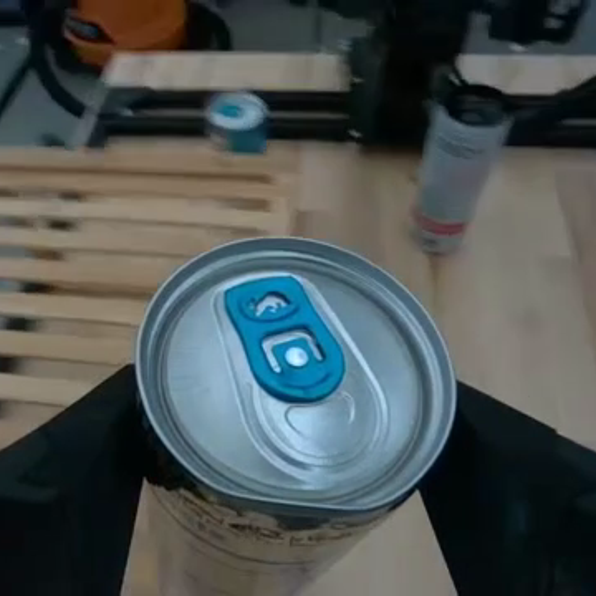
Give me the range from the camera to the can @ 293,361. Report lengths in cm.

~7.4 cm

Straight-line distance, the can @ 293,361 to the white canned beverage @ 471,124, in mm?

~406 mm

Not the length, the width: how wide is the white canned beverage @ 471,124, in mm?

~54 mm

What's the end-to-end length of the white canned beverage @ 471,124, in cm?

~15.7 cm

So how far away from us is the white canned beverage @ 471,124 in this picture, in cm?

~41.2 cm

